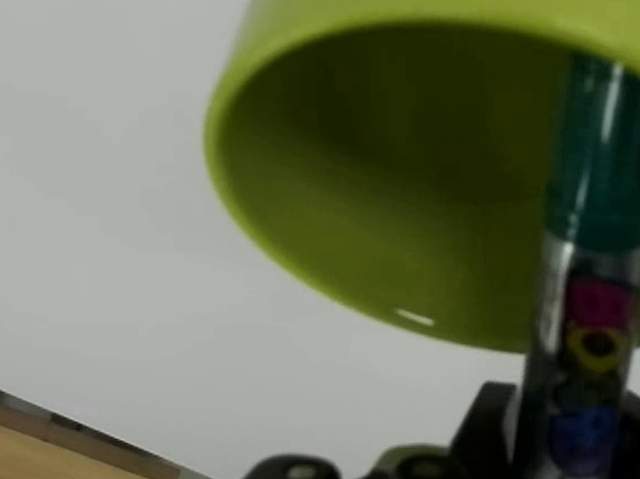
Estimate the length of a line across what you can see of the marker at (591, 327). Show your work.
Actual size ≈ 1.7 cm
Edges: (535, 317), (635, 336)
Apparent size = √((635 − 535)² + (336 − 317)²) = 102 px
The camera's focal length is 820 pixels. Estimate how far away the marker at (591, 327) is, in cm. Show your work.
Distance from the camera = focal length × actual size ÷ apparent size = 820 × 1.7 ÷ 102 = 13.7 cm
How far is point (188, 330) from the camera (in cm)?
46.0
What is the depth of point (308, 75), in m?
0.151
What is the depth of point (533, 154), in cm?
17.3
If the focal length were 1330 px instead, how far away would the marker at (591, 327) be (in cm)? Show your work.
Distance from the camera = focal length × actual size ÷ apparent size = 1330 × 1.7 ÷ 102 = 22.2 cm
